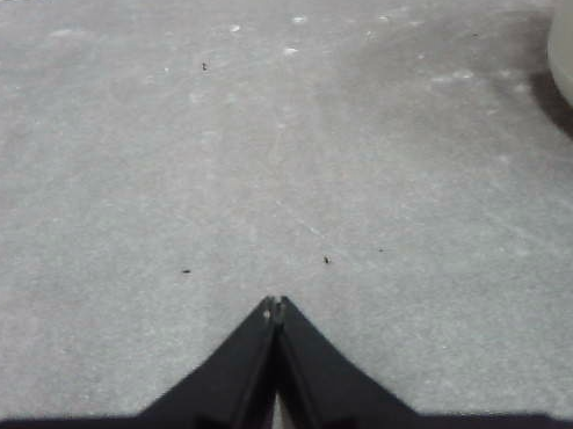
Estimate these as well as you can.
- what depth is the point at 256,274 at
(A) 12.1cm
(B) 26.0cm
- (B)
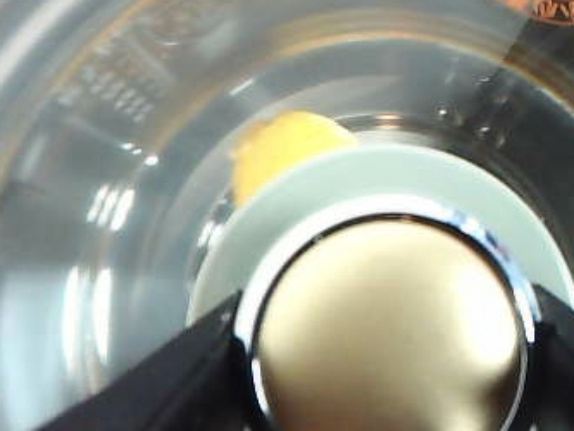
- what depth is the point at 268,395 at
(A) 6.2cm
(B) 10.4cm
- (B)
